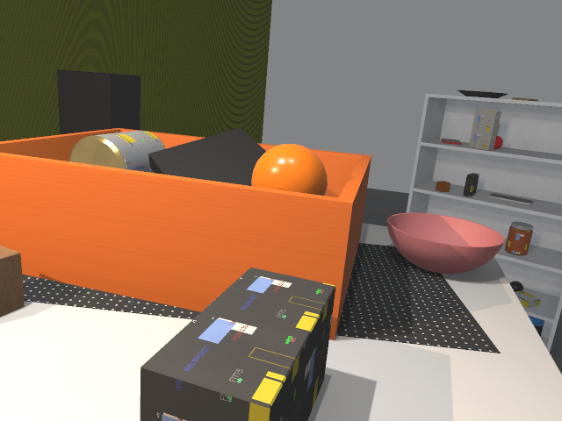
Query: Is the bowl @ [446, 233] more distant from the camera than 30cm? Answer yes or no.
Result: yes
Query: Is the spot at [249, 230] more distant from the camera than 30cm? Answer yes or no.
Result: yes
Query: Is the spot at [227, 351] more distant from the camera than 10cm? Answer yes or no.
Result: yes
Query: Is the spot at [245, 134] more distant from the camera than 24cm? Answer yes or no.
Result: yes
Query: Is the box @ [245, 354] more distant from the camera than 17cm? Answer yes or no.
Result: yes
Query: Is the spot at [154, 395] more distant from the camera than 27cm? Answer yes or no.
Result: no
